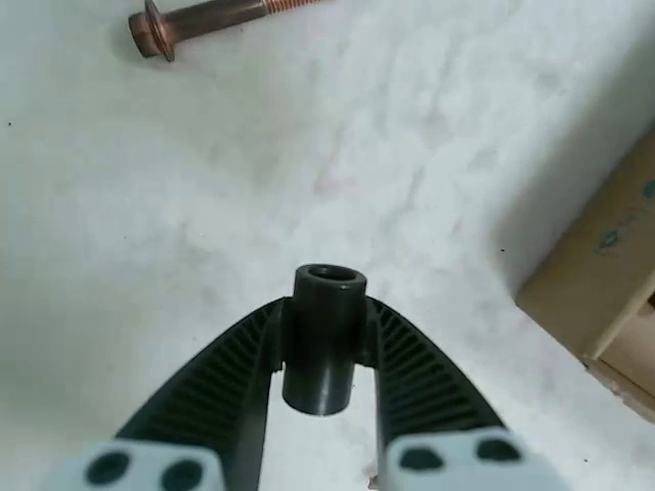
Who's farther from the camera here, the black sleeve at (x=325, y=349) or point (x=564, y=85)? Point (x=564, y=85) is deeper.
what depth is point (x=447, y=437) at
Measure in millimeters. 79 millimeters or so.
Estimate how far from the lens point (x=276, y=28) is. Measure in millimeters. About 168 millimeters.
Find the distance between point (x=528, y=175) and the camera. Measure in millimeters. I'd say 182 millimeters.
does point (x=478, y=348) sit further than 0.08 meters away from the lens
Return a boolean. True
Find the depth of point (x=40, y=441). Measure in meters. Its depth is about 0.193 meters.
